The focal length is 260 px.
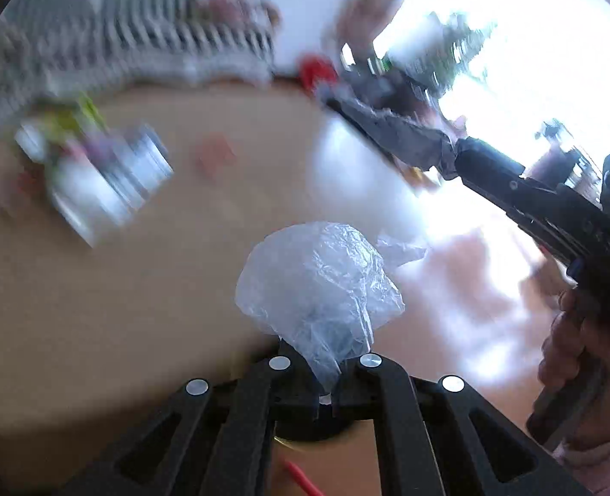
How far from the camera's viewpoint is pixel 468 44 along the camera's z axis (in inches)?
66.06

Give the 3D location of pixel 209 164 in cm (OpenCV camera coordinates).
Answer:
(-13.6, -11.8, 34.4)

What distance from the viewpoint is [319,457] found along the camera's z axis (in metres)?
0.172

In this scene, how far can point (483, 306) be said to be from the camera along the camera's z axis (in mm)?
1197

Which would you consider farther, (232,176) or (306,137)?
(306,137)

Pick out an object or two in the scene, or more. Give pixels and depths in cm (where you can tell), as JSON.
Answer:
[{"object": "crumpled clear plastic bag", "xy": [319, 285]}, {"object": "small red scrap", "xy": [214, 156], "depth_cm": 35.7}, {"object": "round wooden table", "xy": [148, 267], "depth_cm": 22.4}]

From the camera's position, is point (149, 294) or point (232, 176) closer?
point (149, 294)

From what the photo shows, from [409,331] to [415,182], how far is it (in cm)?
171.7

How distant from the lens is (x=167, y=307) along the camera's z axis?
0.691 ft

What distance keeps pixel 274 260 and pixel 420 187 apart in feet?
6.307

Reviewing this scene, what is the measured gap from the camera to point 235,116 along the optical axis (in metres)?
0.453

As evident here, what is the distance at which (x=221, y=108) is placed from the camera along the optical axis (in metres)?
0.452

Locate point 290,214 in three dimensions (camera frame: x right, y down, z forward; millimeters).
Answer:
(-20, -43, 343)

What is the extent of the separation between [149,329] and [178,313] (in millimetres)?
32

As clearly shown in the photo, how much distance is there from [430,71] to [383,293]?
2.818 m

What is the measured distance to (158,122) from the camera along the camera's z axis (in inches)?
14.11

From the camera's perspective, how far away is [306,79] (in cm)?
208.2

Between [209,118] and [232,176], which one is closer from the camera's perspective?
[232,176]
